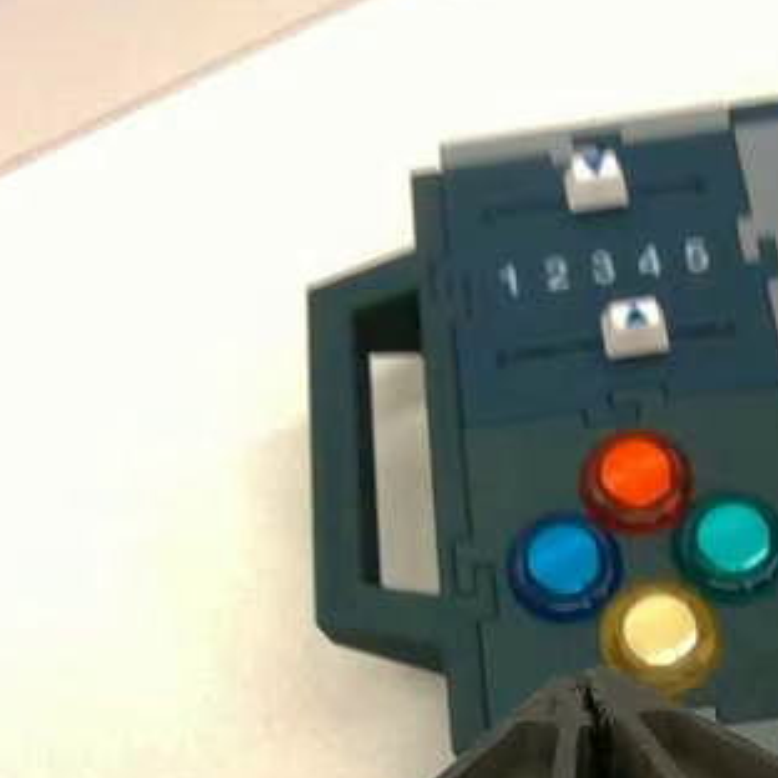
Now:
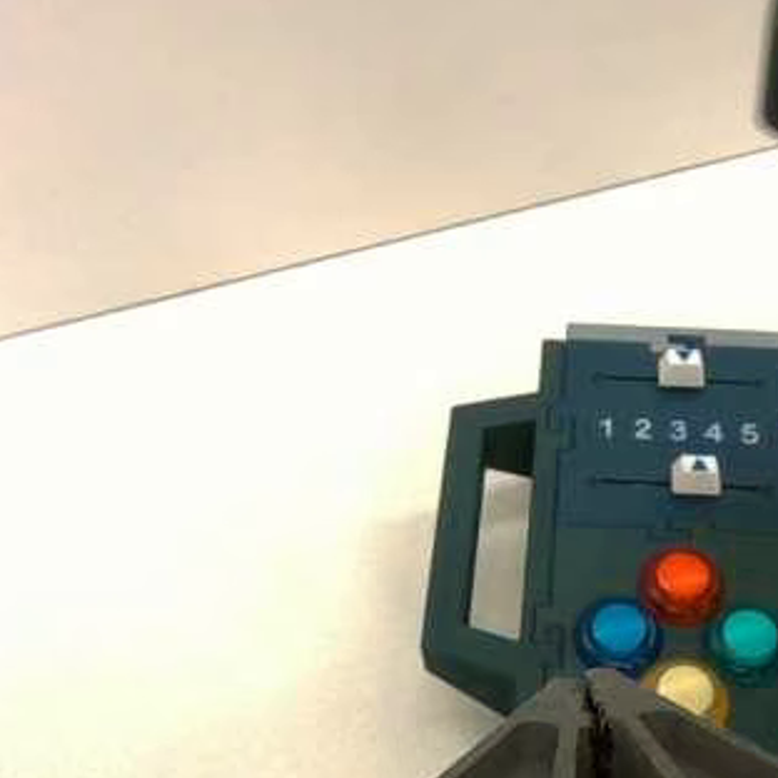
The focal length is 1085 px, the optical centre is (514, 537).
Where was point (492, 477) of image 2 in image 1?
[377, 362]
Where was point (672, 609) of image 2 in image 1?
[627, 518]
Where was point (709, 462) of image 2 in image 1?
[648, 308]
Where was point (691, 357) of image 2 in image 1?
[605, 166]
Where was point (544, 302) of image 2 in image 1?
[414, 118]
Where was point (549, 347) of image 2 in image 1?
[421, 183]
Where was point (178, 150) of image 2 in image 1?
out of view
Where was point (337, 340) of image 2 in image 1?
[174, 210]
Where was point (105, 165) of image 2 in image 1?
out of view
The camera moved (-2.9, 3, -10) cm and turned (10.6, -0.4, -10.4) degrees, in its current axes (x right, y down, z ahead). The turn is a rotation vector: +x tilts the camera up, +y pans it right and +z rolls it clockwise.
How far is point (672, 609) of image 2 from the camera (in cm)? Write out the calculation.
Match in image 1: (627, 518)
Lens distortion: small
Without the rotation = (627, 518) rotated by (-10.6, 0.4, 10.4) degrees = (620, 741)
Disparity in y = 741 − 609 = 132 px
Pixels from centre = 741 − 537 = 204 px
Depth = (focal length × move down − pixels from centre × move ahead) / disparity = (1085 × 3 − 204 × (-10)) / 132 = (3255 − (-2040)) / 132 = 5295 / 132 = 40.1 cm
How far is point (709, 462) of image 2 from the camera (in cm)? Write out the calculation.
Match in image 1: (648, 308)
Lens distortion: small
Without the rotation = (648, 308) rotated by (-10.6, 0.4, 10.4) degrees = (673, 539)
Disparity in y = 539 − 462 = 77 px
Pixels from centre = 539 − 537 = 2 px
Depth = (focal length × move down − pixels from centre × move ahead) / disparity = (1085 × 3 − 2 × (-10)) / 77 = (3255 − (-20)) / 77 = 3275 / 77 = 42.5 cm
